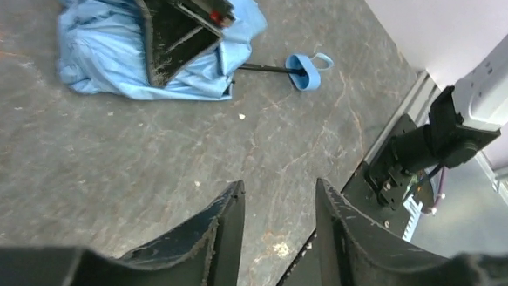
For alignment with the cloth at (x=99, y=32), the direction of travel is left.
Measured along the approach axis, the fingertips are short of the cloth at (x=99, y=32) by 14.4 cm.
